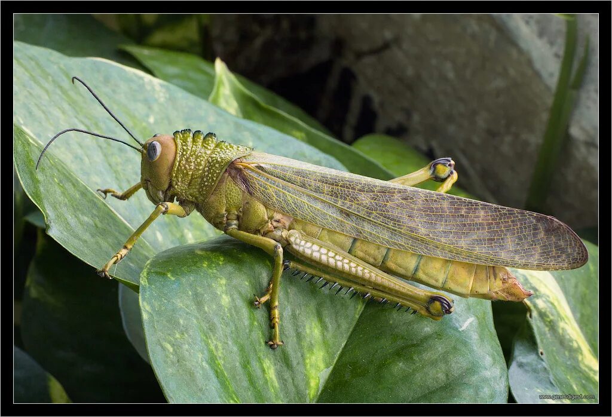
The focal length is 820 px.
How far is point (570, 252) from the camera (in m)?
0.207
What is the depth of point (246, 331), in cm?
18.4
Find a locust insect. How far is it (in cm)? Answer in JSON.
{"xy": [349, 223], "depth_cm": 21.1}
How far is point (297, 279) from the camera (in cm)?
20.5
